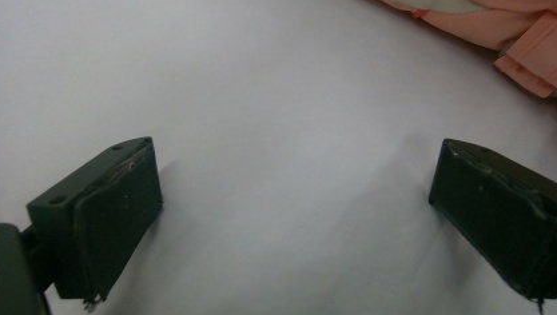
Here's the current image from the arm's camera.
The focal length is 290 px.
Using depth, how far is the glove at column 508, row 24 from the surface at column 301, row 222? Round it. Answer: about 11 centimeters
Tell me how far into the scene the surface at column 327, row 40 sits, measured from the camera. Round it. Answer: about 13 centimeters
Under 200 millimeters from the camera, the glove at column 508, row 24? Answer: yes
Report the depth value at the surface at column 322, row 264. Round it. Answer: about 9 centimeters
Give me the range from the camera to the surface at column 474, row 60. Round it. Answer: about 13 centimeters
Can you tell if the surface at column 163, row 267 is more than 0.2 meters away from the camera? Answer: no
